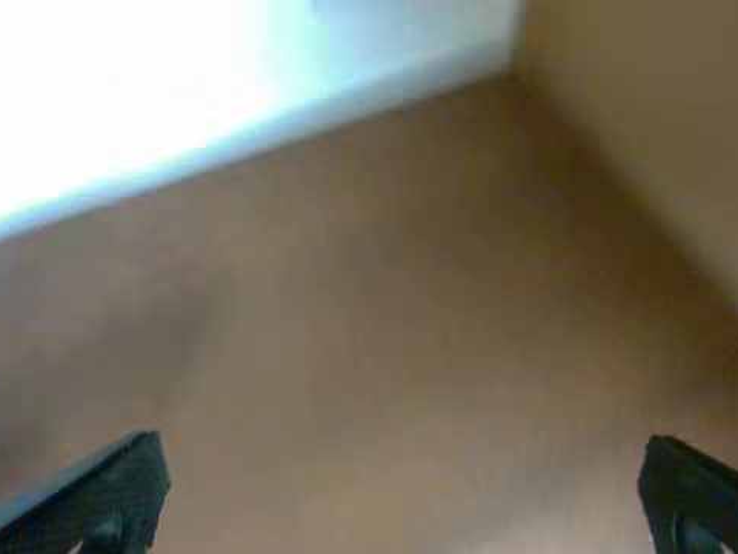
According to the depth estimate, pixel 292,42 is 45.7 centimetres from the camera.
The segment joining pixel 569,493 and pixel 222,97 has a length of 44.3 centimetres.
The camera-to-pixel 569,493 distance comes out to 34.8 centimetres.
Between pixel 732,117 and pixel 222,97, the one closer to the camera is pixel 732,117.
